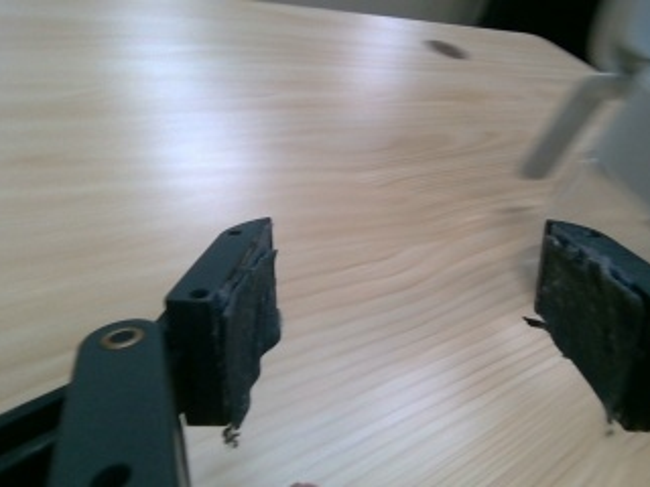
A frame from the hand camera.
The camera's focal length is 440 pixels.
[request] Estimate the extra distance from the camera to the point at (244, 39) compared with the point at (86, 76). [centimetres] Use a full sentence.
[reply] The front-to-back separation from the point at (86, 76) back to the point at (244, 39) is 9.4 cm.
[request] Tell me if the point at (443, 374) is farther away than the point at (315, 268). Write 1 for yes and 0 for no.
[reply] 0
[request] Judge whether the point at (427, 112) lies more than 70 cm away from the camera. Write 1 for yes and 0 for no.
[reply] 0
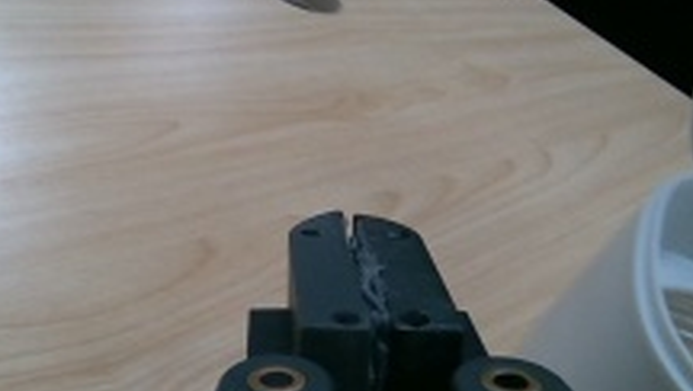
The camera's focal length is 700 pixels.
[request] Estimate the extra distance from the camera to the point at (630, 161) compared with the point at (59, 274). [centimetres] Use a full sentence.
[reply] The front-to-back separation from the point at (59, 274) back to the point at (630, 161) is 21.1 cm.
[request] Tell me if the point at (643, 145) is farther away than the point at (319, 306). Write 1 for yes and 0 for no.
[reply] 1
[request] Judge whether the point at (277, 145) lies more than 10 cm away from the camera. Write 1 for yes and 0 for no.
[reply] 1
